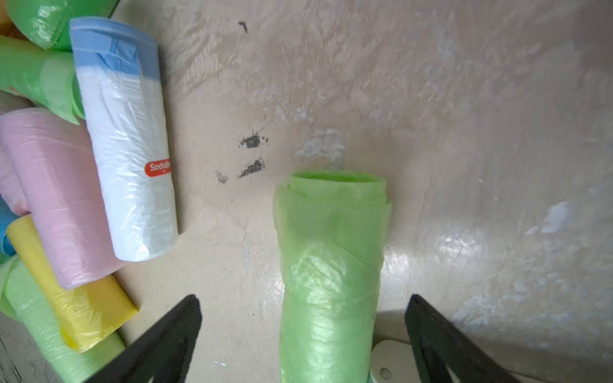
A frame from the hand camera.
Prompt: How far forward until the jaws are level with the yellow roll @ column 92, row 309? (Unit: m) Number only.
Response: 0.073

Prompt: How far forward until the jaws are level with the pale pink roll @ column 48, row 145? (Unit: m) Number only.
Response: 0.101

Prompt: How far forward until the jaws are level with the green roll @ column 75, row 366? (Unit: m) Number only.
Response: 0.056

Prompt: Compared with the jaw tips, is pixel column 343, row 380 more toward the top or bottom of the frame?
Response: Bottom.

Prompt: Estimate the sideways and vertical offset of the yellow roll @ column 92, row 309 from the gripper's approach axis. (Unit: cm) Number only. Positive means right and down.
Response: (-20.4, 10.0)

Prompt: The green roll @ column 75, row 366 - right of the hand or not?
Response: Nope.

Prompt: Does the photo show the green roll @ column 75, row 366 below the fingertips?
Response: Yep.

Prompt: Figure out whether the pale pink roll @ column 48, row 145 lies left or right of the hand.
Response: left

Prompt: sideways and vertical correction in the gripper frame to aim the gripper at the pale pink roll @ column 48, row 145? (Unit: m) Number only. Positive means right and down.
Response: (-0.202, -0.042)

